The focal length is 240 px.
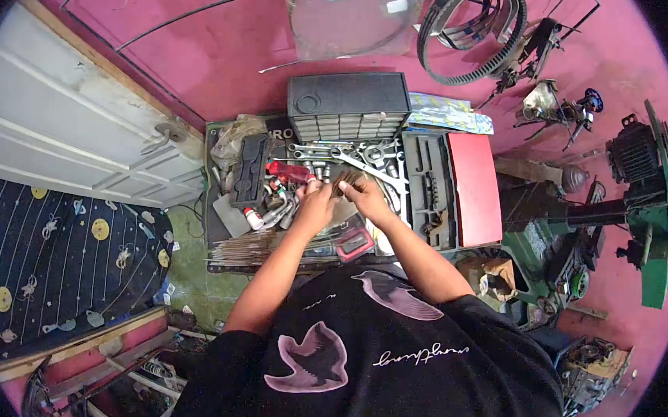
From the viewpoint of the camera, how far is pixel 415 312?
0.324m

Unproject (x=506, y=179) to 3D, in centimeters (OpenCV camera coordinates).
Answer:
(112.6, -18.2, 127.5)

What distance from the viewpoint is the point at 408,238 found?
0.465 metres

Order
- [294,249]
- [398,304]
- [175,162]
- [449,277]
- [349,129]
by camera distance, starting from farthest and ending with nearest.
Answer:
[175,162] > [349,129] > [294,249] > [449,277] > [398,304]

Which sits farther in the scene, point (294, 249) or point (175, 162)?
point (175, 162)

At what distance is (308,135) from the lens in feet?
2.212

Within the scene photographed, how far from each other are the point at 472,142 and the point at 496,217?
10.47 inches

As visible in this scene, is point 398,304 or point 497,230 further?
point 497,230

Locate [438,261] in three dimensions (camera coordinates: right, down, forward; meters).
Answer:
(0.200, 0.101, 0.422)

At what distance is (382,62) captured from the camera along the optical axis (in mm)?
552

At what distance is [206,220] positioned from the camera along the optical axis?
2.304 ft

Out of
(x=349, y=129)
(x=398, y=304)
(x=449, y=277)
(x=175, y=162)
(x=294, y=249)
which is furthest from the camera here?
(x=175, y=162)

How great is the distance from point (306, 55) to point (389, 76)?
0.243 m

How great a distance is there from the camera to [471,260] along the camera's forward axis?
1.293 m

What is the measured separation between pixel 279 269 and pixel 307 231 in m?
0.100

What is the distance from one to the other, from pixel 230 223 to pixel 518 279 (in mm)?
1511

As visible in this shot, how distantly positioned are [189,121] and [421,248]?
2.554 feet

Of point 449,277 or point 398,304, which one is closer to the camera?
point 398,304

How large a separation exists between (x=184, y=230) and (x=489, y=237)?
5.645ft

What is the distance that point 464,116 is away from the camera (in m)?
0.669

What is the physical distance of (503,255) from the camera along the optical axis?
1333mm

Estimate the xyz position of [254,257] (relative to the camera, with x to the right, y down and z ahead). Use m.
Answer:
(-0.235, 0.147, 0.684)

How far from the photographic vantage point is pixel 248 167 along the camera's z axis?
0.650 meters
